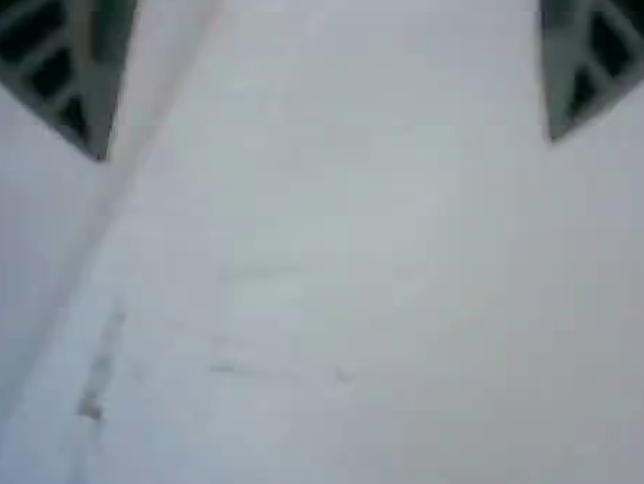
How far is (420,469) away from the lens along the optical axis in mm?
190

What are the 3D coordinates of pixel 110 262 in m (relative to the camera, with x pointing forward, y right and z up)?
(0.179, -0.059, -0.006)

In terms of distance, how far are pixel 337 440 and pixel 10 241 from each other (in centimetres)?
10.7

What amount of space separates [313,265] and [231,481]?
6.8cm

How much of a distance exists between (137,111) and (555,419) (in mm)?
149

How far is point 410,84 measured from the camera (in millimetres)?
182

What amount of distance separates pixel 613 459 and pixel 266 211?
127mm

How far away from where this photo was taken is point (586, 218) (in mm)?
189

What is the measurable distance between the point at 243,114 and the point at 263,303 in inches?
2.09

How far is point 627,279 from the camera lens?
0.625 ft

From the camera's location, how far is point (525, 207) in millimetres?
187

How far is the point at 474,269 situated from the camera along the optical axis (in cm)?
18.7

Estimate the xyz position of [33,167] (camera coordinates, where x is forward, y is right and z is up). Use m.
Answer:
(0.175, -0.078, 0.020)

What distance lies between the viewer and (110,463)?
18.5 centimetres

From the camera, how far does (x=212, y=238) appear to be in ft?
0.591

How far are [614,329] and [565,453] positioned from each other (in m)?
0.040

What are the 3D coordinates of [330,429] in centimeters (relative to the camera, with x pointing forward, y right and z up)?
(18.7, 0.2, -5.4)

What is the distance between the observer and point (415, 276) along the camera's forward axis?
7.31 inches
